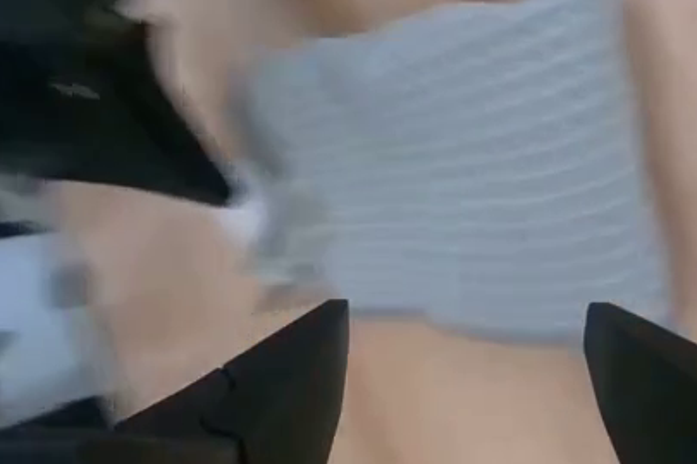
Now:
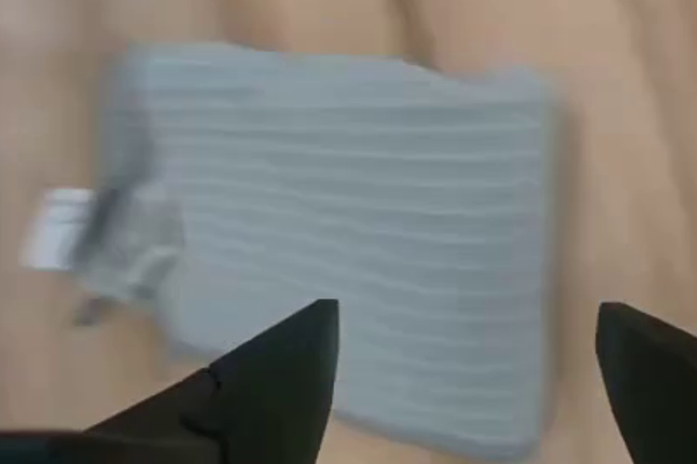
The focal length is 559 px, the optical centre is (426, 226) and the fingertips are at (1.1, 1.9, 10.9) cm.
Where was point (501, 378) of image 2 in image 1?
[621, 262]
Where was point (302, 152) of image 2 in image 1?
[397, 113]
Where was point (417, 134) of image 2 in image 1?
[489, 63]
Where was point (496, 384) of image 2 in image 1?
[617, 268]
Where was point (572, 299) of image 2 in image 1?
[671, 169]
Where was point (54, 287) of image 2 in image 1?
[237, 282]
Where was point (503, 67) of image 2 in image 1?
out of view
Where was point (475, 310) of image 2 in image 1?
[580, 205]
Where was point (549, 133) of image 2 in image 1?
[610, 19]
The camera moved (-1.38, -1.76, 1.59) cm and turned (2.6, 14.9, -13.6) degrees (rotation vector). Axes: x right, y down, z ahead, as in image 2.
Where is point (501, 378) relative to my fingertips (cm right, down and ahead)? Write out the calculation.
Match in image 1: (621, 262)
Lens distortion: small
Without the rotation = (621, 262) rotated by (-2.6, -14.9, 13.6) degrees = (454, 311)
Parallax in y = 311 − 378 = -67 px
Pixels from centre = 311 − 226 = 85 px
Depth = (focal length × move down − pixels from centre × move ahead) / parallax = (559 × (-1.76) − 85 × 1.59) / (-67) = (-983.84 − 135.15) / (-67) = -1118.99 / (-67) = 16.7 cm
Right of the camera = (x − centre x) × depth / focal length = (501 − 426) × 16.7 / 559 = 2.2 cm
Down from the camera = (y − centre y) × depth / focal length = (378 − 226) × 16.7 / 559 = 4.5 cm
From the fingertips = (right, down, depth) − fingertips = (2.2, 4.5, 16.7) − (1.1, 1.9, 10.9) = (1.1, 2.6, 5.8) cm
Between the fingers? no
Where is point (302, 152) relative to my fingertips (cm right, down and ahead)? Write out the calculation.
Match in image 1: (397, 113)
Lens distortion: small
Without the rotation = (397, 113) rotated by (-2.6, -14.9, 13.6) degrees = (274, 113)
Parallax in y = 113 − 152 = -39 px
Pixels from centre = 113 − 226 = -113 px
Depth = (focal length × move down − pixels from centre × move ahead) / parallax = (559 × (-1.76) − (-113) × 1.59) / (-39) = (-983.84 − (-179.67)) / (-39) = -804.17 / (-39) = 20.6 cm
Right of the camera = (x − centre x) × depth / focal length = (302 − 426) × 20.6 / 559 = -4.6 cm
Down from the camera = (y − centre y) × depth / focal length = (152 − 226) × 20.6 / 559 = -2.7 cm
From the fingertips = (right, down, depth) − fingertips = (-4.6, -2.7, 20.6) − (1.1, 1.9, 10.9) = (-5.7, -4.6, 9.7) cm
Between the fingers? no
